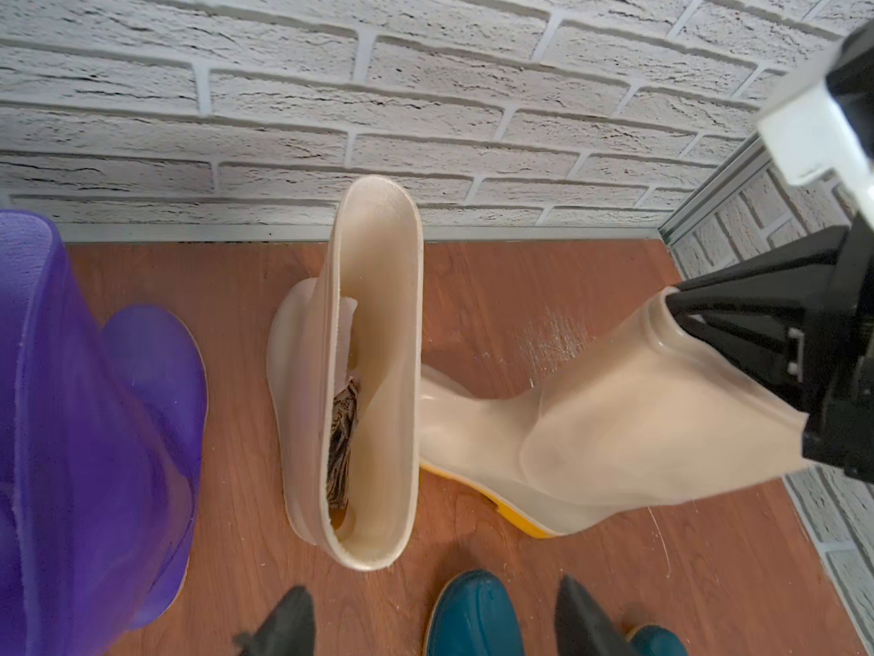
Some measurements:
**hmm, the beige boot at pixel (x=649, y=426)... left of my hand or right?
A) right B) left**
A) right

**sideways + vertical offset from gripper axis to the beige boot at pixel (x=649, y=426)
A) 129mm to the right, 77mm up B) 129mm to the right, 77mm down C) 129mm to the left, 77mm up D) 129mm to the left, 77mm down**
B) 129mm to the right, 77mm down

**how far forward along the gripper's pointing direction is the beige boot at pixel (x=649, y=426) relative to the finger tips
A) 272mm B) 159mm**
B) 159mm

